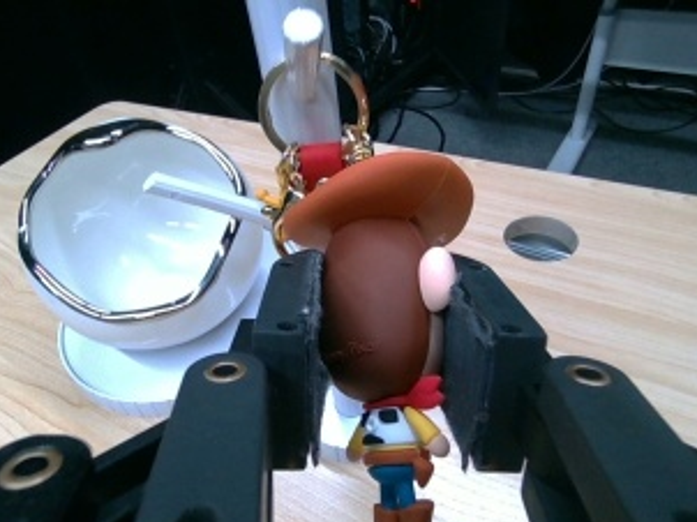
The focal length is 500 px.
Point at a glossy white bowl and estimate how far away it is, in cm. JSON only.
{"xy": [141, 262], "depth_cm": 33.2}
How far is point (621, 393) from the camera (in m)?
0.07
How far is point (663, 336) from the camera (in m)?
0.28
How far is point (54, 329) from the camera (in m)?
0.35
